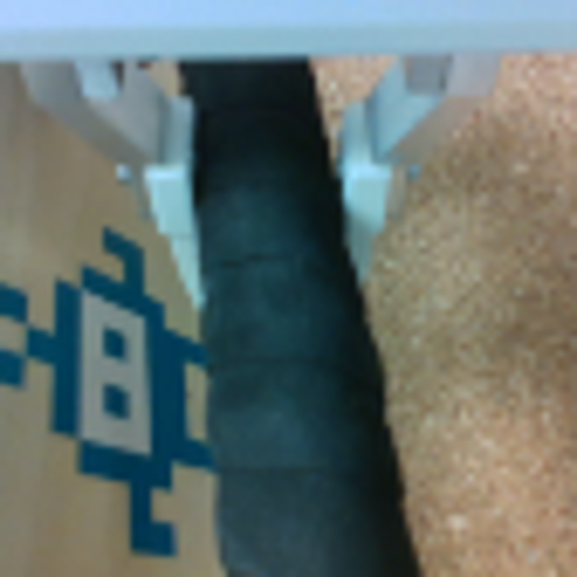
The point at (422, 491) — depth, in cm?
Approximately 25.8 cm
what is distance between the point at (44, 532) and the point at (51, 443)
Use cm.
Approximately 1.9 cm
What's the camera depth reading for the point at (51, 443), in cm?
Approximately 16.2 cm
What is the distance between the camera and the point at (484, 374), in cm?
Approximately 26.0 cm
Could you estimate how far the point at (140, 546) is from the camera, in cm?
Approximately 17.3 cm
